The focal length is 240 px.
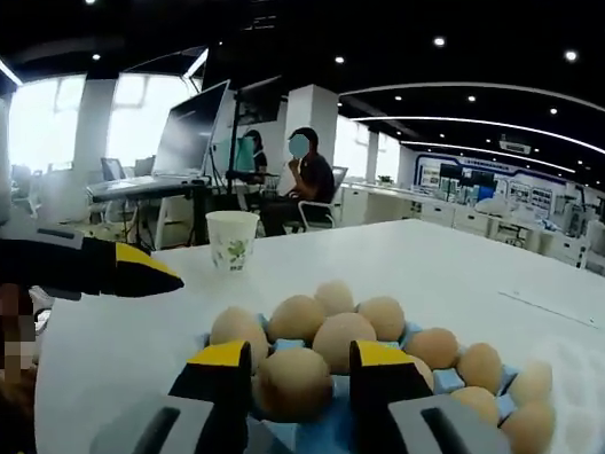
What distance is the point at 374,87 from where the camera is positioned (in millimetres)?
3797

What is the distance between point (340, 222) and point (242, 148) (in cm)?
212.3

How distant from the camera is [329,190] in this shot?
2002 mm

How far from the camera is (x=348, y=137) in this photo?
17.633 feet

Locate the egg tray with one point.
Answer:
(324, 451)

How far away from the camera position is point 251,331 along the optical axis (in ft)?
0.450

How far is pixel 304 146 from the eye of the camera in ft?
6.041

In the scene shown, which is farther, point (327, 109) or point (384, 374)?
point (327, 109)

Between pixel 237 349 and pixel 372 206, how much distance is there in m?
3.224

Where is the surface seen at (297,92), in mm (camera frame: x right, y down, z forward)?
(-93, -2596, 4151)

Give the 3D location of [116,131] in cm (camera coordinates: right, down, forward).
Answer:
(-320.6, -167.4, 301.8)

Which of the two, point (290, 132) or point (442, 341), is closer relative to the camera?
point (442, 341)

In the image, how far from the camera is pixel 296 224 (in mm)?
2007

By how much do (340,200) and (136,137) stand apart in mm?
3612

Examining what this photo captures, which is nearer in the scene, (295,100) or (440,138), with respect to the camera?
(295,100)

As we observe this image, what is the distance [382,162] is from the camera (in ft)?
17.965

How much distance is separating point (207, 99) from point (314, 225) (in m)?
1.595

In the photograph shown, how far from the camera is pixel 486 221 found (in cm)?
193.2
